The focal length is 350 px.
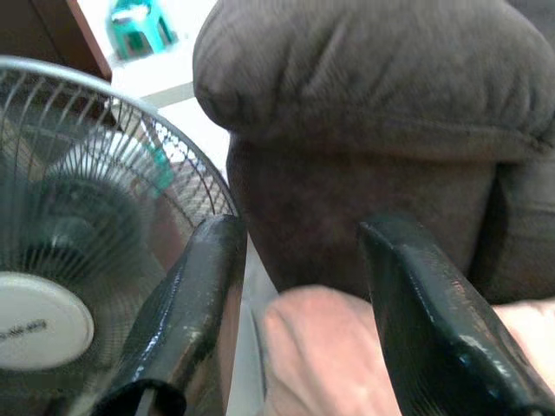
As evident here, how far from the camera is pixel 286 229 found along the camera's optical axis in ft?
1.076

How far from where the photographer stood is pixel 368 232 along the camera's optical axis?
0.293ft

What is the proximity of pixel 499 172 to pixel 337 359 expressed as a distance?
20.7 centimetres

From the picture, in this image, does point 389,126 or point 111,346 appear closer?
point 389,126

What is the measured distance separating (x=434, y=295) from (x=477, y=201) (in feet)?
0.904

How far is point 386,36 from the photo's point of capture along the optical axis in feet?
0.626

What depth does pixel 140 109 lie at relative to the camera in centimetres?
25.8

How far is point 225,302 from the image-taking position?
6.4 centimetres

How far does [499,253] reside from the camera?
31.8cm

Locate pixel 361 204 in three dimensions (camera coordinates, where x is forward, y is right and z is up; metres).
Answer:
(0.297, 0.068, 0.001)

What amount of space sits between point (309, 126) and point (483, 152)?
11.8 centimetres

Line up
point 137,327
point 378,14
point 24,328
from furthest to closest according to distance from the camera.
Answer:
point 24,328 → point 378,14 → point 137,327

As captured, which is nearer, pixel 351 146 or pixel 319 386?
pixel 351 146

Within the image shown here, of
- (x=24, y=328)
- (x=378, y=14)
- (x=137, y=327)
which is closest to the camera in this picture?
(x=137, y=327)

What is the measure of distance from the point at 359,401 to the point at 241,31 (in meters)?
0.285

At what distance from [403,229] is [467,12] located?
0.591ft

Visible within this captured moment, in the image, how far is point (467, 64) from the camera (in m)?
0.195

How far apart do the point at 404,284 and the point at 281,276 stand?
0.320 meters

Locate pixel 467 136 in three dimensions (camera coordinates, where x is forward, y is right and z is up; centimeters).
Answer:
(21.7, 11.6, 4.2)

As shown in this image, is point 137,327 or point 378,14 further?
point 378,14

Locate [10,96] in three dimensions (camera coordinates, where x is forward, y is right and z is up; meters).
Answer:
(0.250, -0.192, 0.077)

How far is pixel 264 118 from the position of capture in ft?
0.708

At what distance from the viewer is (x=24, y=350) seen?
10.25 inches
